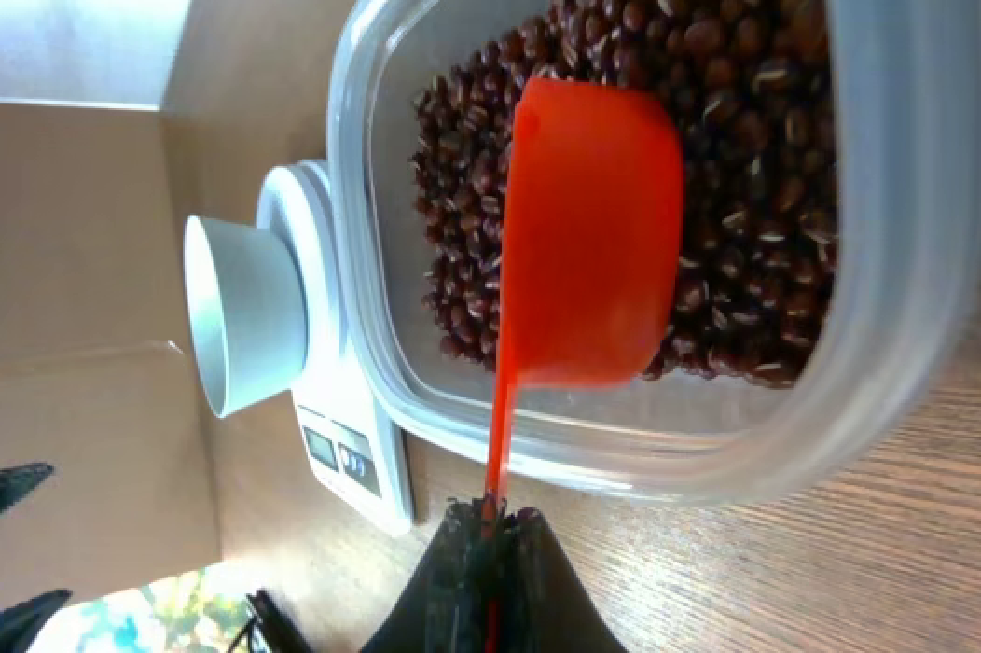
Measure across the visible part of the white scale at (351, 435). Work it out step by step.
Real span ≈ 22.4 cm
Edge pixels: (280, 166), (375, 523)
Span in pixels = sqrt((375 - 280)^2 + (523 - 166)^2) = 369 px
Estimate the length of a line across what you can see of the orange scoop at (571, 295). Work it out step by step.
Real span ≈ 3.0 cm
Edge pixels: (500, 290), (670, 302)
Span in pixels = sqrt((670 - 500)^2 + (302 - 290)^2) = 170 px
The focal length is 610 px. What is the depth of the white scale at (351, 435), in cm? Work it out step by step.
Distance = focal length * real span / span in pixels = 610 * 22.4 / 369 = 37.0 cm
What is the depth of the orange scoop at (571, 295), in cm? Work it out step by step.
Distance = focal length * real span / span in pixels = 610 * 3.0 / 170 = 10.8 cm
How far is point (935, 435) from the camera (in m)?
0.129
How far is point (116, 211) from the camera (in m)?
1.028
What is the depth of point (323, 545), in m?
0.524
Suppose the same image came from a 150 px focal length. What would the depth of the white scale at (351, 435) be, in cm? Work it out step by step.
Distance = focal length * real span / span in pixels = 150 * 22.4 / 369 = 9.1 cm
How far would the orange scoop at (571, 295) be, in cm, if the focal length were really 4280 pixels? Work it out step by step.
Distance = focal length * real span / span in pixels = 4280 * 3.0 / 170 = 75.5 cm
